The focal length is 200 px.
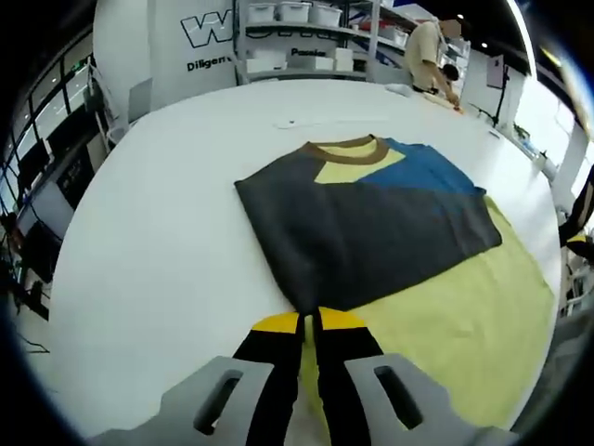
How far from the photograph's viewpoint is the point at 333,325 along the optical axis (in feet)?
0.272

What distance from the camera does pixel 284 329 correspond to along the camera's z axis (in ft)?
0.271

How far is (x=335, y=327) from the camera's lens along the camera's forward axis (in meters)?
0.081

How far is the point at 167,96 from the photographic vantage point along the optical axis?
1.242 metres

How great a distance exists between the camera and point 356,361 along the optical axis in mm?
54

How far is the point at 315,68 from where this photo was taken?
101.4cm

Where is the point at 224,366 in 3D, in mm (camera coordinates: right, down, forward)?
(-28, 51, 52)

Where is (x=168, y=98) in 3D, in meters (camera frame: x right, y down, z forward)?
(-1.257, -1.171, 1.263)

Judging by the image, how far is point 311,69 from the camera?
104.5 cm

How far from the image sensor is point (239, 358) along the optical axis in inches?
2.41

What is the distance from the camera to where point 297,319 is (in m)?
0.093

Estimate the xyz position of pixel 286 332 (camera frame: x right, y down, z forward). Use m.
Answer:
(-0.007, 0.050, 0.081)
